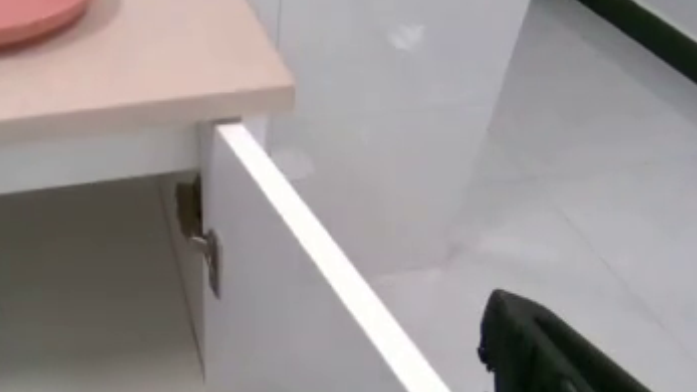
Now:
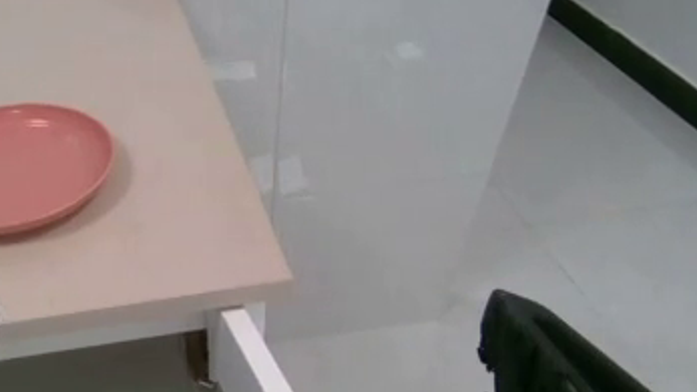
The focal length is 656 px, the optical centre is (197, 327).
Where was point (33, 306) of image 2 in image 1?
[4, 110]
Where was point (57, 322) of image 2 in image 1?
[33, 121]
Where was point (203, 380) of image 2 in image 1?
[196, 235]
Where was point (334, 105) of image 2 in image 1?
[334, 25]
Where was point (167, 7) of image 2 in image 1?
out of view
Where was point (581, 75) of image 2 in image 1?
[583, 36]
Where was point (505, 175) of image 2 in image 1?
[507, 131]
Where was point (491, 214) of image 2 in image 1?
[493, 167]
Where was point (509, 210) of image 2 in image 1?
[511, 163]
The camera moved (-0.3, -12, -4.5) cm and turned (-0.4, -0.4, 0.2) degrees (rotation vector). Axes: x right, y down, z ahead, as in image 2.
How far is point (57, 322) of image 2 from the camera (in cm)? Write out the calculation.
In image 1: (33, 121)
Lens distortion: small
Corrected for the turn = (33, 121) rotated by (0.4, 0.4, -0.2) degrees = (37, 117)
Shift in y = 117 - 322 = -205 px
Pixels from centre = 117 - 327 = -210 px
Depth = (focal length × move down - pixels from centre × move ahead) / shift = (656 × (-12) - (-210) × (-4.5)) / (-205) = (-7872 - 945) / (-205) = -8817 / (-205) = 43.0 cm
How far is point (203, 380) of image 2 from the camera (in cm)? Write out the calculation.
In image 1: (196, 235)
Lens distortion: small
Corrected for the turn = (196, 235) rotated by (0.4, 0.4, -0.2) degrees = (200, 230)
Shift in y = 230 - 380 = -150 px
Pixels from centre = 230 - 327 = -97 px
Depth = (focal length × move down - pixels from centre × move ahead) / shift = (656 × (-12) - (-97) × (-4.5)) / (-150) = (-7872 - 436.5) / (-150) = -8308.5 / (-150) = 55.4 cm
